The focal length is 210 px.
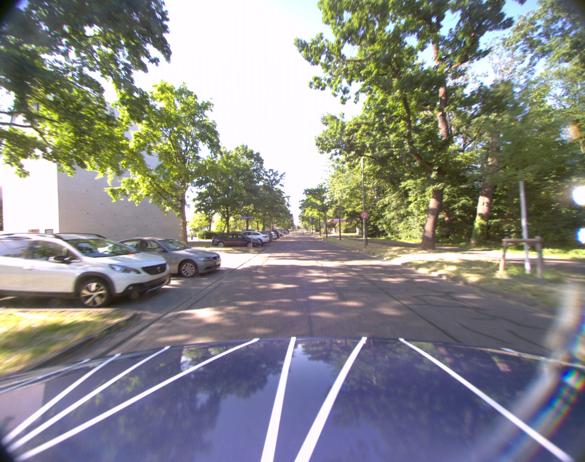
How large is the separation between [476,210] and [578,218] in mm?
6735

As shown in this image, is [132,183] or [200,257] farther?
[132,183]

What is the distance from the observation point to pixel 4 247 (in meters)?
4.56

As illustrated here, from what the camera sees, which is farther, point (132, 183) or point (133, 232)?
point (133, 232)

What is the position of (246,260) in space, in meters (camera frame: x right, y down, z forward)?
(-2.72, 1.76, 12.67)

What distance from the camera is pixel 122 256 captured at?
5.59 metres

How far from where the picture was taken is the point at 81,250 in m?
4.86

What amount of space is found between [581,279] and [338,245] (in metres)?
17.8

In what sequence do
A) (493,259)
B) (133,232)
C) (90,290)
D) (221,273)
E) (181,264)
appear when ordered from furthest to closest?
(133,232) → (493,259) → (221,273) → (181,264) → (90,290)

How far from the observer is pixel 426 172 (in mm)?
12349

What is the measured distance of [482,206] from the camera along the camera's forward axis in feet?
47.3

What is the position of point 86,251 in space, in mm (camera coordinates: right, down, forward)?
(-4790, 474, 4940)

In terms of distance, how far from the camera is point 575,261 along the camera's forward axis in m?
8.38

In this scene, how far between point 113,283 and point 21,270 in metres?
1.90

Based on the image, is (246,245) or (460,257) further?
(246,245)

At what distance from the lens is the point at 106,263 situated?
4.78m

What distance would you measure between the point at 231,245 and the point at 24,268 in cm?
1501

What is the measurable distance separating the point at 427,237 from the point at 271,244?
17536 mm

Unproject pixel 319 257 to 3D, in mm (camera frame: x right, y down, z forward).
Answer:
(1680, 1635, 12627)

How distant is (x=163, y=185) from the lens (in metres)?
16.1

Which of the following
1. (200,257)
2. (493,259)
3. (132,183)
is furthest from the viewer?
(132,183)

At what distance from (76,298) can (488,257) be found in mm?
15366

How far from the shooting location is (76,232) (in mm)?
20171
